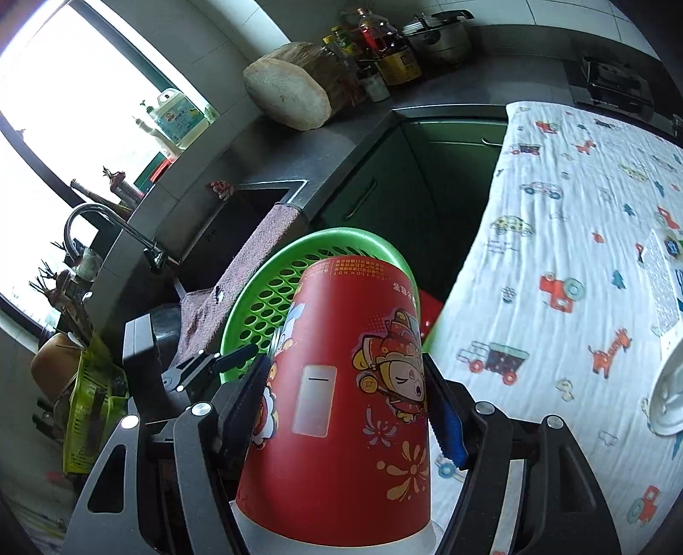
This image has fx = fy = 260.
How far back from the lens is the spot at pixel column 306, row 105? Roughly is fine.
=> about 24 in
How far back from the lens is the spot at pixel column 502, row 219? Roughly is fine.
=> about 9 in
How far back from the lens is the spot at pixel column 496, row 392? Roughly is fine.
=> about 6 in
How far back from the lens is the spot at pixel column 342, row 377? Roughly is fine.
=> about 3 in
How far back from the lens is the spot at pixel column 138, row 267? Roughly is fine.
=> about 27 in
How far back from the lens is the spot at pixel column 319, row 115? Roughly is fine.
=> about 25 in
